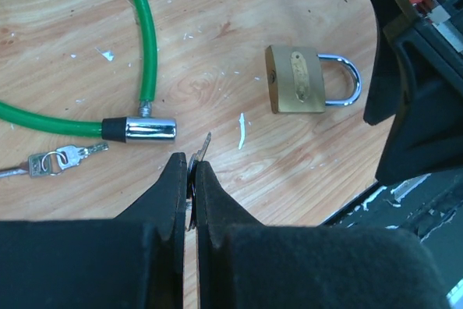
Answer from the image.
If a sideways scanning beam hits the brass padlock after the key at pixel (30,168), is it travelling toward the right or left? Right.
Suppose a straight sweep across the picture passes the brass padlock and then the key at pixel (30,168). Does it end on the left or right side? Left.
